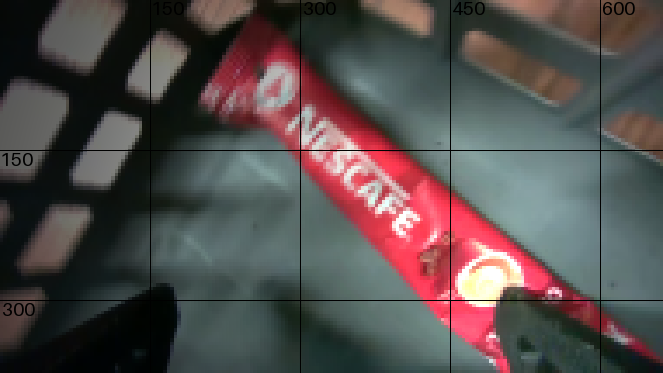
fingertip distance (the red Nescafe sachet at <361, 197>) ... 1.3 inches
